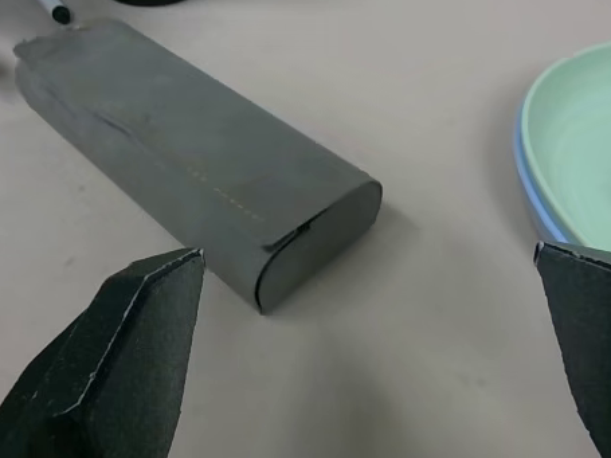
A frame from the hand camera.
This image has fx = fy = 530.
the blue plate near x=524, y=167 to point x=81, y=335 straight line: 0.15m.
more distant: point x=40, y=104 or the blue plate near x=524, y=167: Point x=40, y=104.
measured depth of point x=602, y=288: 0.08m.
